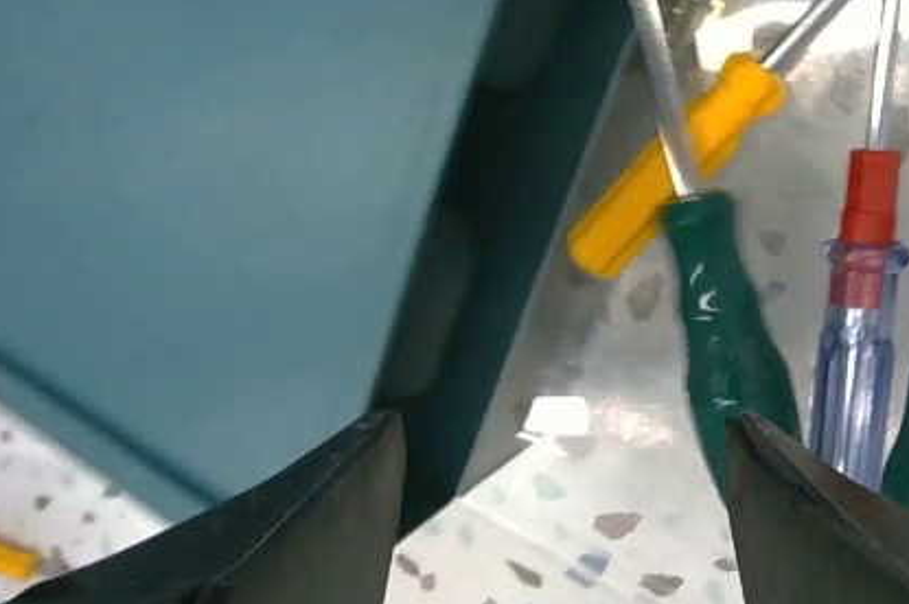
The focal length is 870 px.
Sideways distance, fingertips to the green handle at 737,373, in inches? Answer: 1.7 in right
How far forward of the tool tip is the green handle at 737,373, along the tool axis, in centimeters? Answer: 4.5 cm
